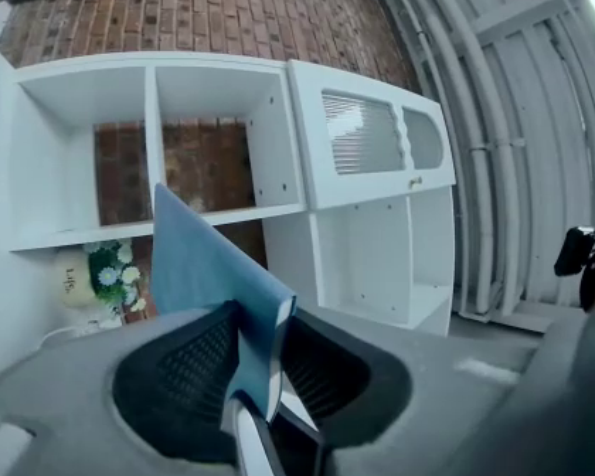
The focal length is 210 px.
<question>the depth at pixel (125, 74)? Roughly is fine.</question>
<answer>21 cm</answer>
<question>Determine whether pixel (101, 173) is located at a distance greater than 20 cm from the camera.</question>
<answer>yes</answer>
<question>How far apart, point to point, are pixel (101, 173) and pixel (401, 116)? Roughly is fine.</question>
<answer>83 cm</answer>
